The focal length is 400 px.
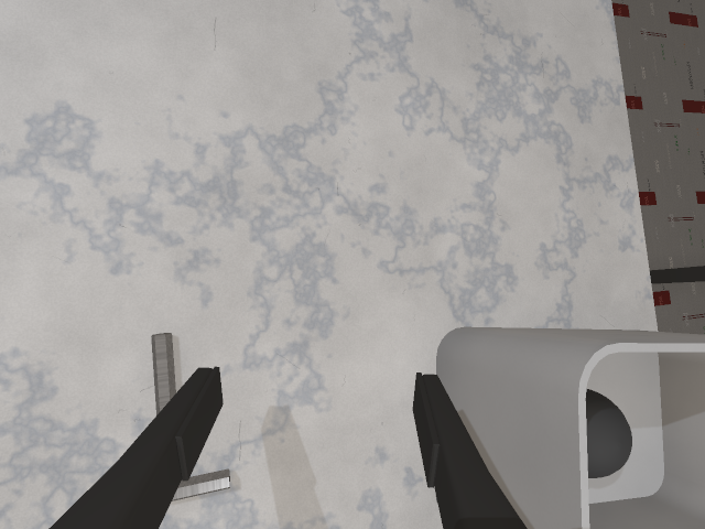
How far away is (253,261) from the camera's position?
17.8 cm

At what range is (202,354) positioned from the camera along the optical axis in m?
0.169

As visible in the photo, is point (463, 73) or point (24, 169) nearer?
point (24, 169)

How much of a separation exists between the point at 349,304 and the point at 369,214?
0.045 metres

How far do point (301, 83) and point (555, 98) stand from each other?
15.1 centimetres

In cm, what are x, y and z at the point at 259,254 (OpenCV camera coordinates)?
(-4.2, -0.5, 17.9)

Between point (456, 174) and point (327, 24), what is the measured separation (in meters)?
0.100

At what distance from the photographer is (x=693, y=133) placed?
1.469m

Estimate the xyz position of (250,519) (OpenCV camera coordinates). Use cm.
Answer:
(-4.3, 10.8, 16.8)

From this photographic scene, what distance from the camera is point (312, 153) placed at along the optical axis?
0.190m

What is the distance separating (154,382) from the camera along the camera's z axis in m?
0.159

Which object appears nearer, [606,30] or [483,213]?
[483,213]

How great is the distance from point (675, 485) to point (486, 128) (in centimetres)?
22.2

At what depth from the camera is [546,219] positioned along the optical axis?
0.224m

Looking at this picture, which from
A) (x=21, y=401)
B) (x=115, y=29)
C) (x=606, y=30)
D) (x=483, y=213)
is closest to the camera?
(x=21, y=401)

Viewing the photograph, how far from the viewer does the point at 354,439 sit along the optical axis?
0.183 meters

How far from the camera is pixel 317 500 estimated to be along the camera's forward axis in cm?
17.6
